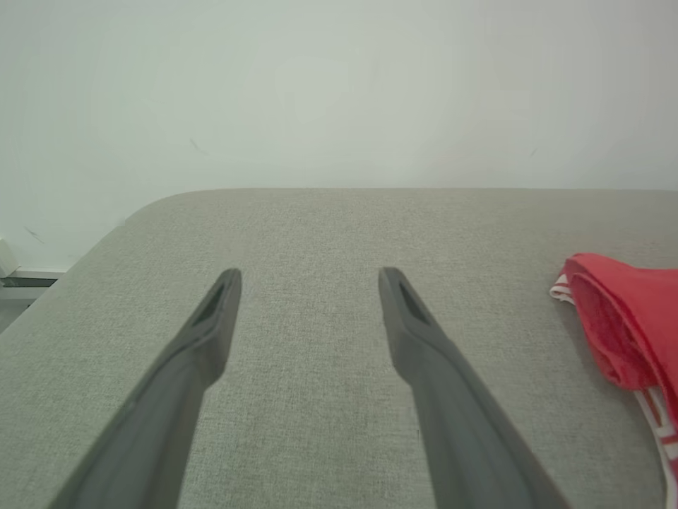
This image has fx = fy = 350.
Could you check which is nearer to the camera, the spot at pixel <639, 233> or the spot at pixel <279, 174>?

The spot at pixel <639, 233>.

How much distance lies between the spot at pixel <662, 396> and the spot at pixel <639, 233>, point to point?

21.6 cm.

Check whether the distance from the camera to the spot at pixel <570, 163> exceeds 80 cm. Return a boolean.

False

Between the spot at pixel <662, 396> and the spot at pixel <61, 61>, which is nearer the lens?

The spot at pixel <662, 396>.

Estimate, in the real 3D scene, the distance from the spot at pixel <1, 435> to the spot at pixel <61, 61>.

62.8 cm.

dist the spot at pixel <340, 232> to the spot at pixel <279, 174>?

32.9 cm.

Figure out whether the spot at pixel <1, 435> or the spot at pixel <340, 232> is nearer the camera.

The spot at pixel <1, 435>.

